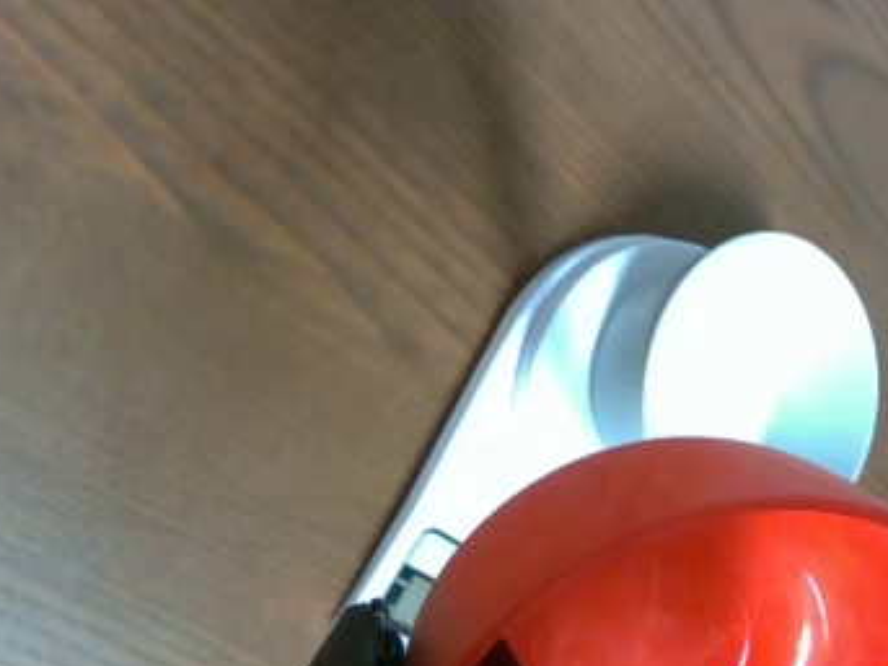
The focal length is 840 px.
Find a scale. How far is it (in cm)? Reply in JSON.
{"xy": [669, 338], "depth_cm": 28.8}
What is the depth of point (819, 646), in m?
0.11
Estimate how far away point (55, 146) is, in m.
0.28
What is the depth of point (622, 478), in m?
0.09
